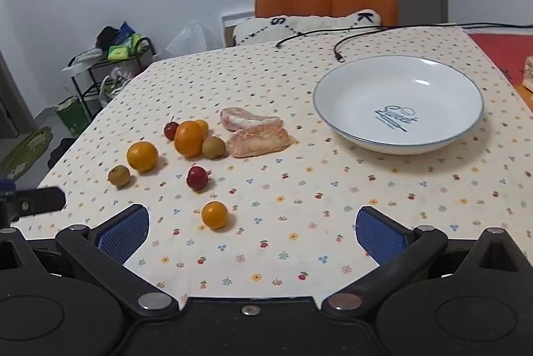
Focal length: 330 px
Can you tell whether the small round orange citrus at column 189, row 138 is broader than 70 mm?
A. No B. Yes
-> A
Let's figure out how wide the small orange fruit at column 141, row 155 is.
A. 21 mm B. 38 mm
-> B
Measure the small round orange citrus at column 189, row 138 to the small dark red fruit at column 196, row 179, straight line.
A. 62 mm B. 44 mm
-> A
